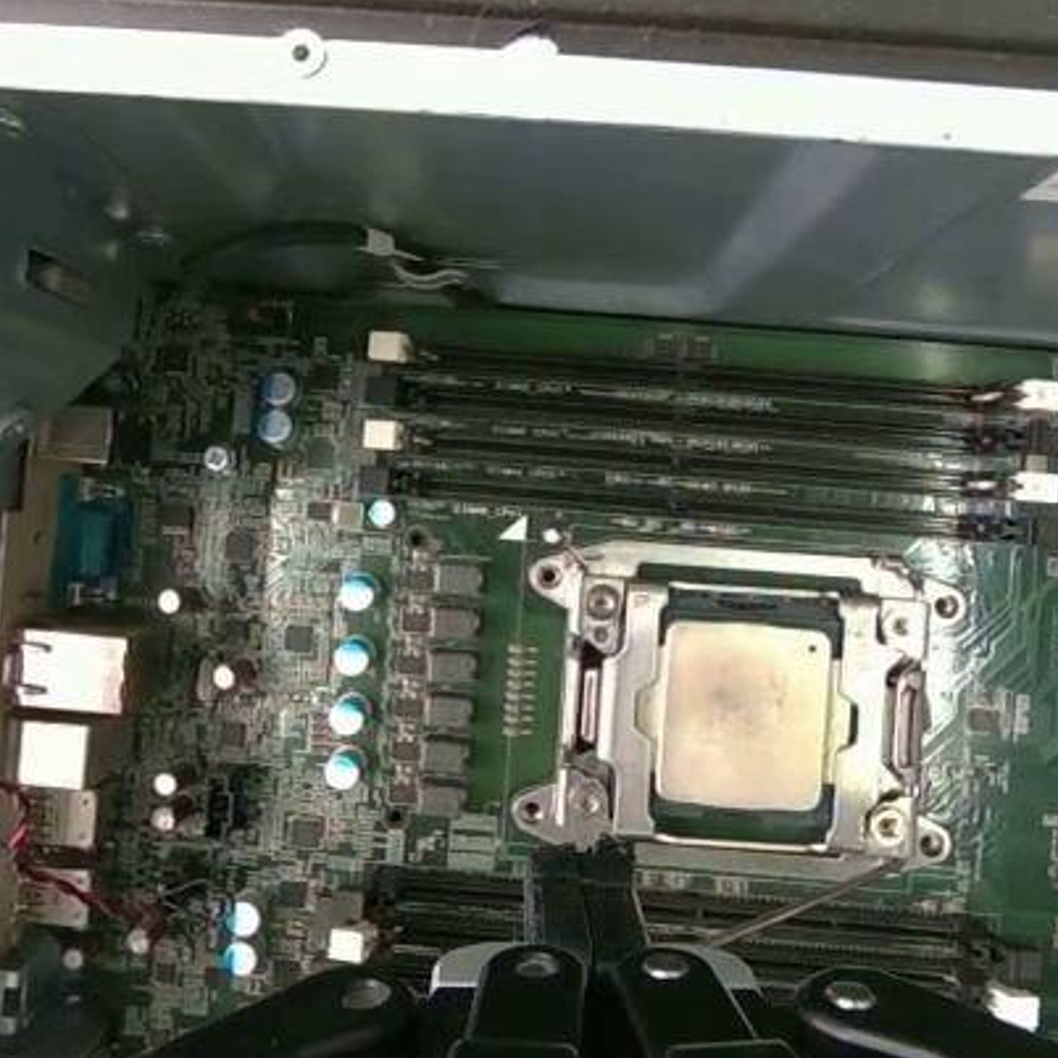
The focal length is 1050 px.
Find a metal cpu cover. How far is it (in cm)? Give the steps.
Position in the image: (743, 682)
Opposite edges: (563, 697), (923, 723)
Apparent size = sqrt((923 - 563)^2 + (723 - 697)^2) = 361 px
True size: about 8.3 cm
Distance = focal length * true size / apparent size = 1050 * 8.3 / 361 = 24.1 cm
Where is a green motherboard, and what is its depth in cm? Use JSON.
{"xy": [346, 485], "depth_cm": 25.2}
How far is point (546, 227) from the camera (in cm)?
19.3
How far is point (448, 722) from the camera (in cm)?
24.2
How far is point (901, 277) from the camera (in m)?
0.197
